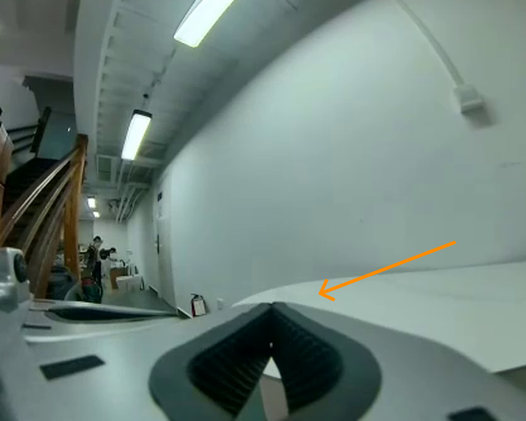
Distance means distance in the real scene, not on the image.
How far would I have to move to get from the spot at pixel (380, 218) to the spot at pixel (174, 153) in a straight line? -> Going straight from the spot at pixel (380, 218) to the spot at pixel (174, 153) covers 270.7cm.
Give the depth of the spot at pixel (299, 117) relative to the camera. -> Seen from the camera, the spot at pixel (299, 117) lies at a depth of 98.0cm.
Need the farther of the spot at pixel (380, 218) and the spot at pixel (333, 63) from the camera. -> Of the spot at pixel (380, 218) and the spot at pixel (333, 63), the one sitting further away is the spot at pixel (333, 63).
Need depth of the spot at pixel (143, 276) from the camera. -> The spot at pixel (143, 276) appears at a camera distance of 429.2cm.
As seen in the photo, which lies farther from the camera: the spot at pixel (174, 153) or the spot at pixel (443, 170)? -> When the spot at pixel (174, 153) and the spot at pixel (443, 170) are compared by camera distance, the farther is the spot at pixel (174, 153).
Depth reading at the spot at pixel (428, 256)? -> The spot at pixel (428, 256) has a depth from the camera of 53.1cm.
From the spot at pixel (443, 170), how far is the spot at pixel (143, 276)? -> In the real scene, the spot at pixel (443, 170) and the spot at pixel (143, 276) are separated by 558.1cm, point to point.
